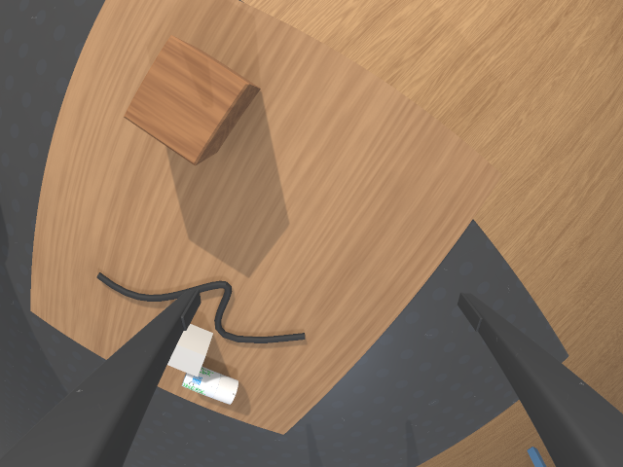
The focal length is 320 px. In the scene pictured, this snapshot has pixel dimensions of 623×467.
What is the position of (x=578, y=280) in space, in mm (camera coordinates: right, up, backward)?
(1131, -200, -1034)

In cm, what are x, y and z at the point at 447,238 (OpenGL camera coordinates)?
(10.7, -0.4, -24.1)

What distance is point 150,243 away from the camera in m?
0.234

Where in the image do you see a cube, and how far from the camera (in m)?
[190,100], 0.148 m

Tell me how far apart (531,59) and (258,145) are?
3.217 ft

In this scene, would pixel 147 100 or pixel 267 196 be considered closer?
pixel 147 100

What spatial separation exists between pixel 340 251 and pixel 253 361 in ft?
0.448

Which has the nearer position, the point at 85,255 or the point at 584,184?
the point at 85,255

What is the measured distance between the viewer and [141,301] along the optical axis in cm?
25.5

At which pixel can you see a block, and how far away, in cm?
(191, 350), 23.9 cm

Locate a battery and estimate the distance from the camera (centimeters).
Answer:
(212,385), 26.6 centimeters

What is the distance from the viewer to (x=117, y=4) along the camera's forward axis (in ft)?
0.531

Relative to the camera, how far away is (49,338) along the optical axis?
277 millimetres

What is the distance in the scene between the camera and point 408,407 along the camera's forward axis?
324 mm

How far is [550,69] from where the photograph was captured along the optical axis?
724 millimetres

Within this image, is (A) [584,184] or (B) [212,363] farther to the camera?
(A) [584,184]

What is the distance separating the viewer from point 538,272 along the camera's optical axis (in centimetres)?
100.2

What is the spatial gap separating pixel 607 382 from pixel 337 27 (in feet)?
8.751

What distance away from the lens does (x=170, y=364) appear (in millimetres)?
245
